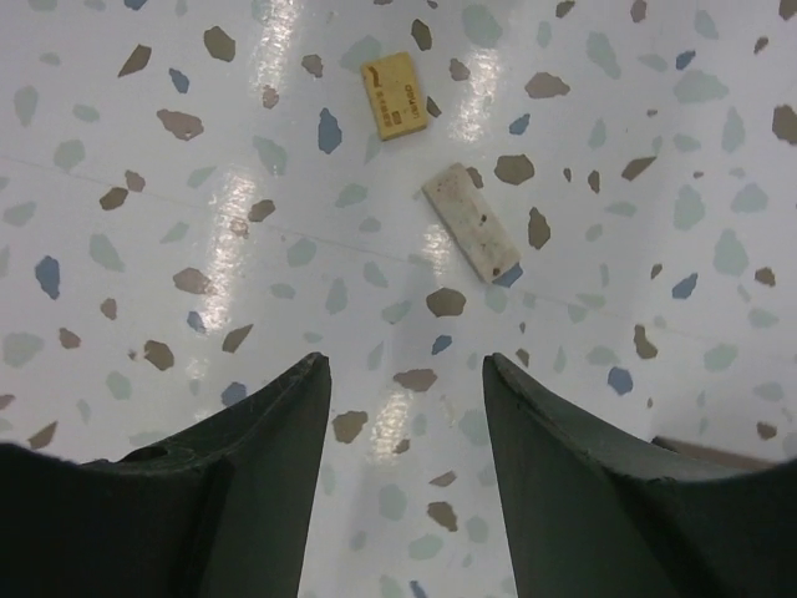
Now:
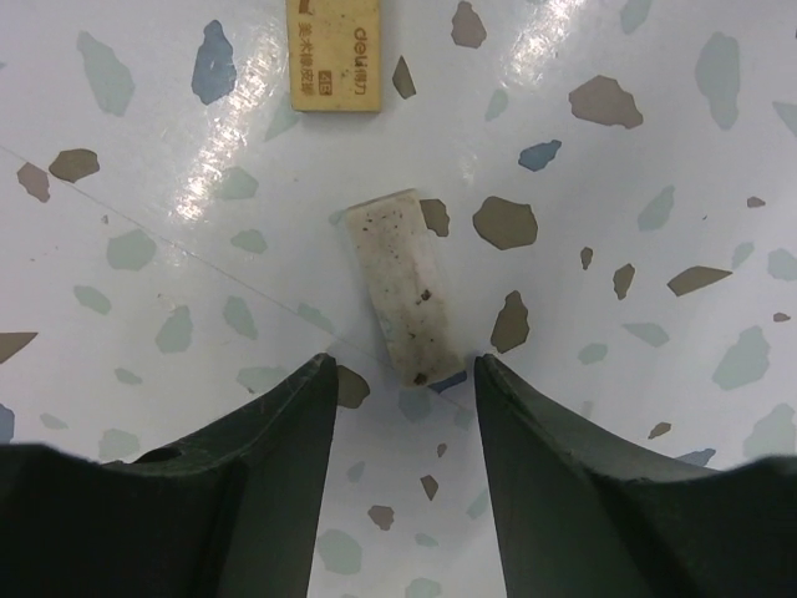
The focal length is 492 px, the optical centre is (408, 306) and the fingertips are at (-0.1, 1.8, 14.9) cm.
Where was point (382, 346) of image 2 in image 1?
[466, 261]
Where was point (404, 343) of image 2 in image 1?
[479, 252]
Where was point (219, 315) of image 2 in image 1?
[362, 277]
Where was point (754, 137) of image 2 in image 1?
[634, 78]
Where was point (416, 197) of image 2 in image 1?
[461, 165]
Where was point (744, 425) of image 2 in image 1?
[708, 249]
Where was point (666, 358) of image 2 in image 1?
[640, 222]
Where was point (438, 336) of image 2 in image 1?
[498, 241]
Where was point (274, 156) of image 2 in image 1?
[373, 170]
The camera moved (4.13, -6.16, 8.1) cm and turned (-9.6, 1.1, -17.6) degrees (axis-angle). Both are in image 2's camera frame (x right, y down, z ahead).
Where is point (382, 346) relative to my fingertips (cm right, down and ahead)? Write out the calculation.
In image 1: (466, 261)
Lens distortion: small
With the camera's turn undone = (466, 261) rotated by (9.6, -1.1, 17.6) degrees = (482, 196)
Parallax in y = 196 - 346 = -150 px
Pixels from centre = 196 - 306 = -110 px
Depth = (focal length × move down - pixels from centre × move ahead) / parallax = (492 × (-6.16) - (-110) × 8.1) / (-150) = (-3030.72 - (-891)) / (-150) = -2139.72 / (-150) = 14.3 cm
Right of the camera = (x - centre x) × depth / focal length = (382 - 408) × 14.3 / 492 = -0.8 cm
Down from the camera = (y - centre y) × depth / focal length = (346 - 306) × 14.3 / 492 = 1.2 cm
From the fingertips = (right, down, depth) - fingertips = (-0.8, 1.2, 14.3) - (-0.1, 1.8, 14.9) = (-0.7, -0.6, -0.6) cm
Between the fingers? yes
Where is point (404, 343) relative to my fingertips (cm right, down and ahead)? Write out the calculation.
In image 1: (479, 252)
Lens distortion: small
With the camera's turn undone = (479, 252) rotated by (9.6, -1.1, 17.6) degrees = (498, 191)
Parallax in y = 191 - 343 = -152 px
Pixels from centre = 191 - 306 = -115 px
Depth = (focal length × move down - pixels from centre × move ahead) / parallax = (492 × (-6.16) - (-115) × 8.1) / (-152) = (-3030.72 - (-931.5)) / (-152) = -2099.22 / (-152) = 13.8 cm
Right of the camera = (x - centre x) × depth / focal length = (404 - 408) × 13.8 / 492 = -0.1 cm
Down from the camera = (y - centre y) × depth / focal length = (343 - 306) × 13.8 / 492 = 1.0 cm
From the fingertips = (right, down, depth) - fingertips = (-0.1, 1.0, 13.8) - (-0.1, 1.8, 14.9) = (0.0, -0.8, -1.1) cm
Between the fingers? maybe
